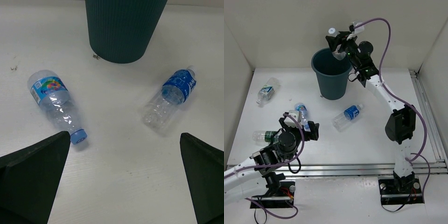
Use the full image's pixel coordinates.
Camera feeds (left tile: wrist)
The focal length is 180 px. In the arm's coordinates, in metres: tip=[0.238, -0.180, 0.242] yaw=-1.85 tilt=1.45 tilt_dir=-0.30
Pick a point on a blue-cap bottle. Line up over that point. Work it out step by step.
Blue-cap bottle: pixel (53, 100)
Where the gripper would land: (101, 188)
Gap right in the image: about -0.109 m
Gap up in the image: about 0.141 m
Image right, in the arm's axes = (cos(yaw), sin(yaw)) = (cos(-1.85), sin(-1.85)) = (-0.276, -0.961)
Image up, in the arm's axes = (-sin(yaw), cos(yaw)) = (0.961, -0.276)
Move = gap right * image right + gap up * image up = -0.109 * (-0.276, -0.961) + 0.141 * (0.961, -0.276) = (0.166, 0.066) m
Target = tip + move = (0.238, -0.180) + (0.166, 0.066) = (0.404, -0.114) m
Length of the move = sqrt(0.166^2 + 0.066^2) = 0.179 m
Lined up before the move (within 0.02 m)? 0.179 >= 0.02, so no
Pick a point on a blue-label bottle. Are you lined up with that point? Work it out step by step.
Blue-label bottle: pixel (172, 96)
Where the gripper would land: (101, 188)
Gap right in the image: about 0.143 m
Gap up in the image: about 0.201 m
Image right, in the arm's axes = (cos(yaw), sin(yaw)) = (cos(-1.85), sin(-1.85)) = (-0.276, -0.961)
Image up, in the arm's axes = (-sin(yaw), cos(yaw)) = (0.961, -0.276)
Move = gap right * image right + gap up * image up = 0.143 * (-0.276, -0.961) + 0.201 * (0.961, -0.276) = (0.154, -0.193) m
Target = tip + move = (0.238, -0.180) + (0.154, -0.193) = (0.392, -0.373) m
Length of the move = sqrt(0.154^2 + (-0.193)^2) = 0.247 m
Lined up (within 0.02 m)? 0.247 >= 0.02, so no
